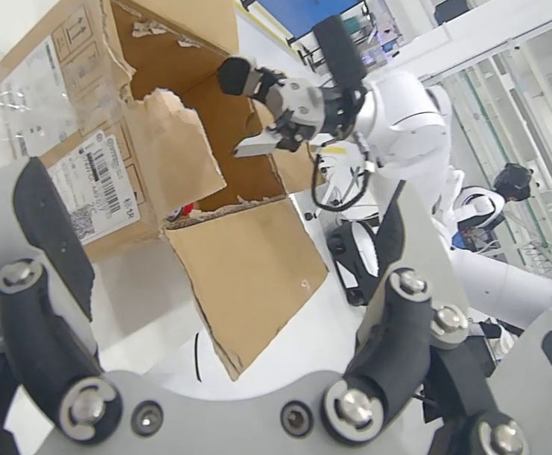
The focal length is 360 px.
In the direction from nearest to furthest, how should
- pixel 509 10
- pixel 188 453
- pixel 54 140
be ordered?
pixel 188 453, pixel 54 140, pixel 509 10

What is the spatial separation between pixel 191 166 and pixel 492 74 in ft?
23.869

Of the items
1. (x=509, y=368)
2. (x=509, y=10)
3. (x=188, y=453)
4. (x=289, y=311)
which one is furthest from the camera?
(x=509, y=10)

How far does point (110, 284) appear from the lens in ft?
1.311

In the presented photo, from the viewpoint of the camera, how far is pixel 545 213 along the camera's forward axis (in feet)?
19.784

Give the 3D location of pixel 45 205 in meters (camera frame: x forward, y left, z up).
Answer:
(0.093, 0.065, 0.006)

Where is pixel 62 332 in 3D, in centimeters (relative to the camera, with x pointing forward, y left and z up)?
(7.5, 4.6, -2.3)

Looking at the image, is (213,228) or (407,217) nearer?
(407,217)

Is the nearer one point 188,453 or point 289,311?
point 188,453

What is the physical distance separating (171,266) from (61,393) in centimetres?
44.8

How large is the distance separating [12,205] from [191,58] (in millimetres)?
466

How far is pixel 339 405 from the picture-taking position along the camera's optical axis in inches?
2.55

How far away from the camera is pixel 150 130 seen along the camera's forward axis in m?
0.192

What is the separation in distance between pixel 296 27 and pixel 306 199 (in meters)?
2.381

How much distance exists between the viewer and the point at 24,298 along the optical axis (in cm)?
7.3

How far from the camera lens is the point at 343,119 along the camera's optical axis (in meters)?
0.411

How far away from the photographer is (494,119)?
612.3 centimetres

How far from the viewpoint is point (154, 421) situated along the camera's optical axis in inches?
2.51

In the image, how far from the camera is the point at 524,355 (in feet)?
1.513

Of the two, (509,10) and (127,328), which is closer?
(127,328)

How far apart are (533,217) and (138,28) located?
279.02 inches

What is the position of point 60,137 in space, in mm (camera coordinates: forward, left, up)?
(292, 196, 80)

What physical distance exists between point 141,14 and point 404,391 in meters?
0.407
